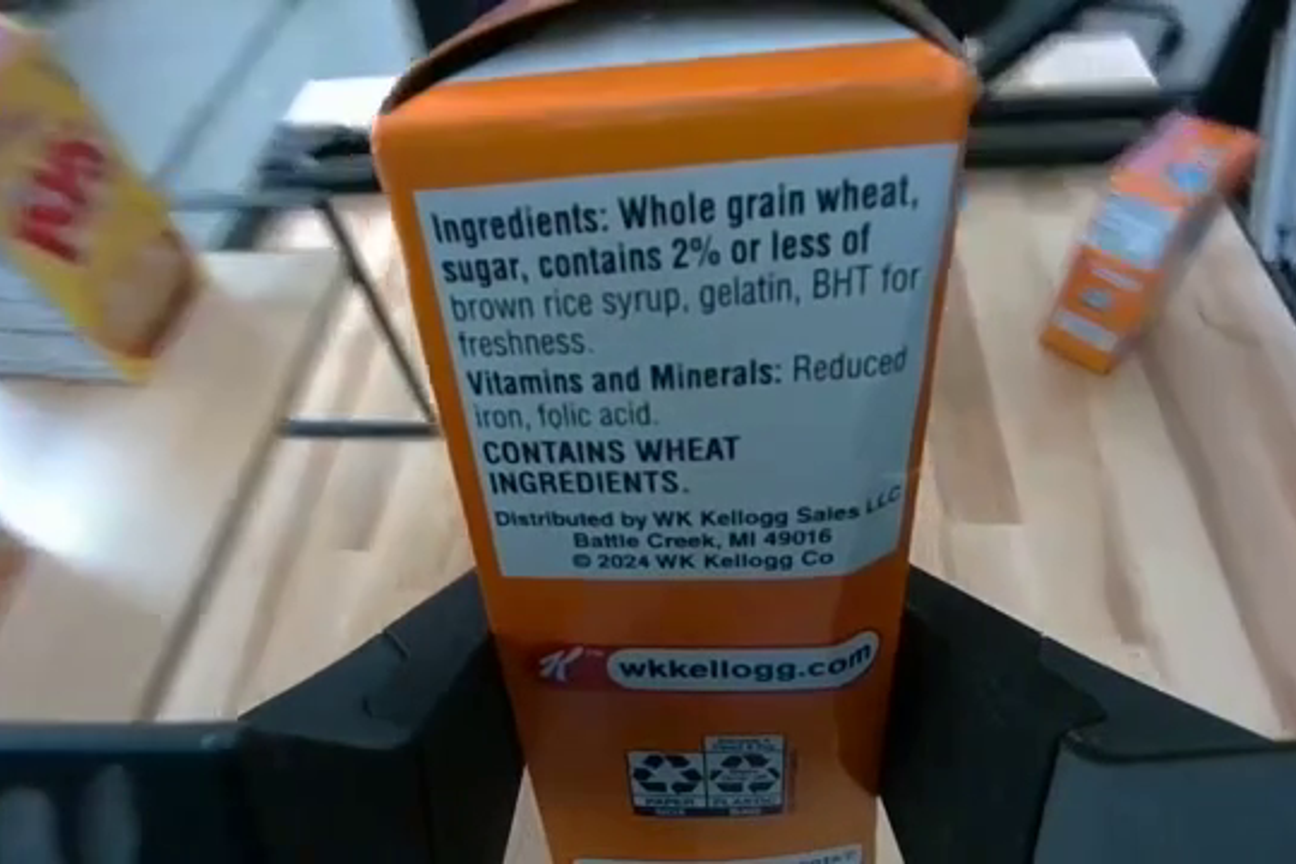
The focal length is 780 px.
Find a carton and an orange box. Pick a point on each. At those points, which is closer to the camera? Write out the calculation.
Carton: pixel (15, 231), depth ≈ 27.6 cm
Orange box: pixel (673, 166), depth ≈ 5.4 cm
Compare the depths: 5.4 < 27.6
Closer: orange box
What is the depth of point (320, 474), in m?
0.48
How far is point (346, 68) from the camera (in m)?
2.64
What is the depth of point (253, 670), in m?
0.41
